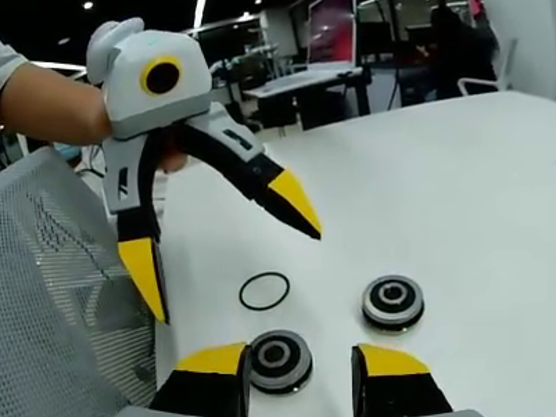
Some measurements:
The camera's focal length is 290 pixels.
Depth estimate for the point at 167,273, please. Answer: 11.3 in
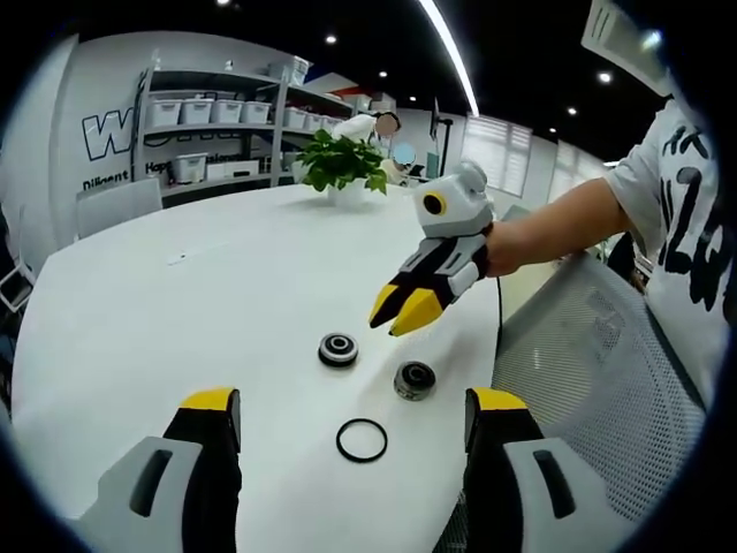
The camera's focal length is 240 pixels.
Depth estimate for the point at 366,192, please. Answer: 52.5 in
